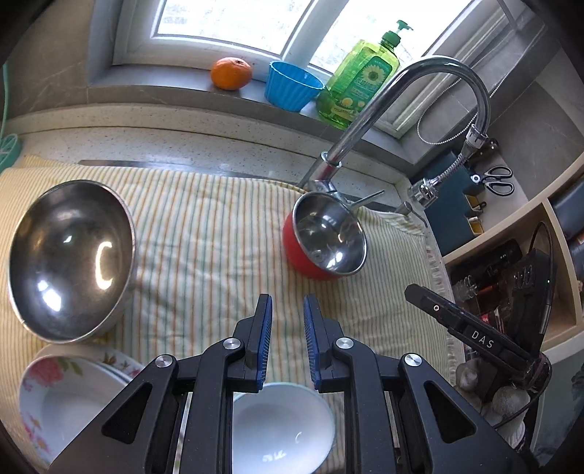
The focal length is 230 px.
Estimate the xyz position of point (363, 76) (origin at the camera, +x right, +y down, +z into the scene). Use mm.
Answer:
(141, -311, 320)

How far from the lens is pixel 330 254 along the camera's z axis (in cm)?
29.3

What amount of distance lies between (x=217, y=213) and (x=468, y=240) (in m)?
0.550

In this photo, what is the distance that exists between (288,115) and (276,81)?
77 millimetres

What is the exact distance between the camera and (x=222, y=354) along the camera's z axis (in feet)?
0.231

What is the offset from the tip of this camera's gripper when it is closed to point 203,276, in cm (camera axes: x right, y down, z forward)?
(-9.0, 0.2, 9.5)

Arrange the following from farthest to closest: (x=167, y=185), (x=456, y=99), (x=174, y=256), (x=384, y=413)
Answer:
1. (x=456, y=99)
2. (x=167, y=185)
3. (x=174, y=256)
4. (x=384, y=413)

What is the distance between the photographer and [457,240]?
0.442 m

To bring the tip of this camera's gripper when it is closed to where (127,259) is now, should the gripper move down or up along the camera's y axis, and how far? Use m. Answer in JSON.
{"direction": "up", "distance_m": 0.020}

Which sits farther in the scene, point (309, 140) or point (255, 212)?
point (309, 140)

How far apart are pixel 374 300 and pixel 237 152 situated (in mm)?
349

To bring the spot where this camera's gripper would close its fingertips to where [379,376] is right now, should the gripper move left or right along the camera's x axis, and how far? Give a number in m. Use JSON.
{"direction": "right", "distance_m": 0.029}

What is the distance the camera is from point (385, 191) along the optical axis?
0.551 metres

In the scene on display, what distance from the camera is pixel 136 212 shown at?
222 mm

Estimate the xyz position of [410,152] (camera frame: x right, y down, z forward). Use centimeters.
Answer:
(35.8, -26.3, 55.4)

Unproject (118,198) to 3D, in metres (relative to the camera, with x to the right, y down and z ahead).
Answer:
(-0.146, -0.037, 0.150)

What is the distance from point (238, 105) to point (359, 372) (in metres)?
0.422

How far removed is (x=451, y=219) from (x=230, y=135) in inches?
21.84

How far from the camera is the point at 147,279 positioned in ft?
0.637

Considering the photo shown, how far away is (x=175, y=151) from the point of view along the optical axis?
1.074ft

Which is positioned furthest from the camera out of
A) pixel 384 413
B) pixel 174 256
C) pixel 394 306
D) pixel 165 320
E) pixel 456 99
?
pixel 456 99

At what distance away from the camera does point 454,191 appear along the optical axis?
457 mm

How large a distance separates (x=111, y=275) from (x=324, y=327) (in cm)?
18.6

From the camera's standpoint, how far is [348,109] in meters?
0.393

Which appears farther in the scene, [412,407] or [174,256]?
[174,256]

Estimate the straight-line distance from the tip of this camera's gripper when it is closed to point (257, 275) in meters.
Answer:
0.130
